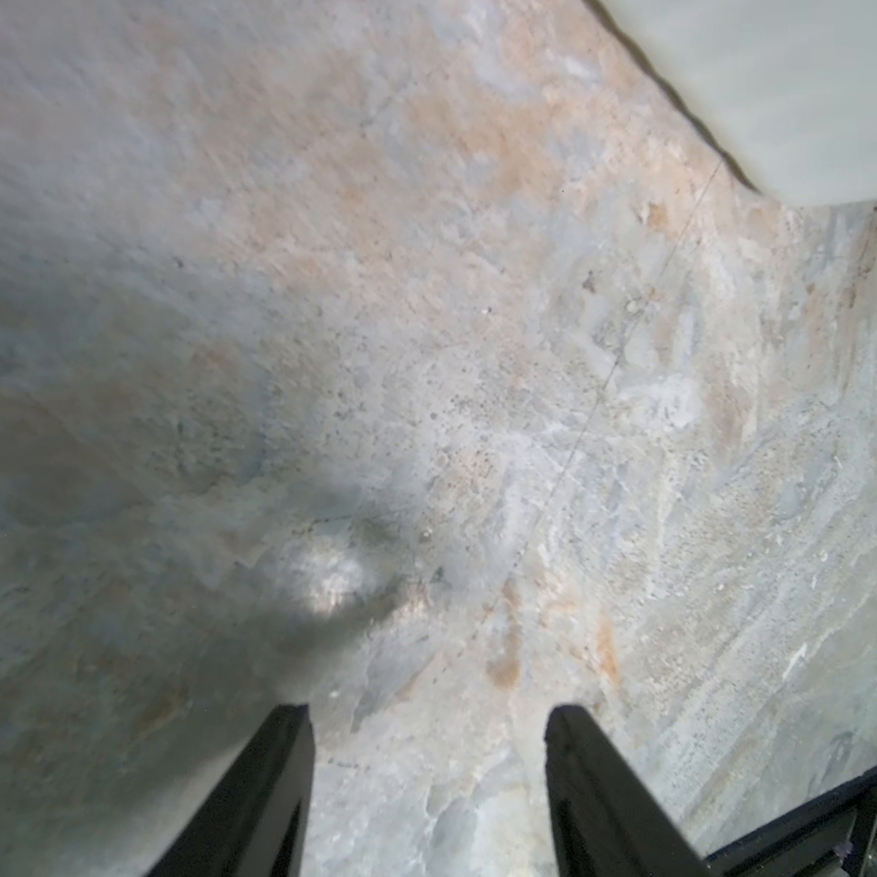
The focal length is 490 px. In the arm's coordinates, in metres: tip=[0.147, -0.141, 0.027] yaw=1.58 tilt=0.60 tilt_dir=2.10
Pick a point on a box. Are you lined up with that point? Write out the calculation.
Box: at (835, 92)
Spot straight below the gripper: (381, 665)
Error right in the image ≈ 0.091 m
Error up in the image ≈ 0.116 m
Image right, in the arm's axes = (cos(yaw), sin(yaw)) = (cos(1.58), sin(1.58)) = (-0.009, 1.000)
Image up, in the arm's axes = (-sin(yaw), cos(yaw)) = (-1.000, -0.009)
Move = error right · image right + error up · image up = 0.091 · (-0.009, 1.000) + 0.116 · (-1.000, -0.009) = (-0.117, 0.090) m
Target = tip + move = (0.147, -0.141) + (-0.117, 0.090) = (0.030, -0.051) m
Length of the move = √((-0.117)² + 0.090²) = 0.148 m
Lined up (within 0.02 m)? 0.148 ≥ 0.02, so no
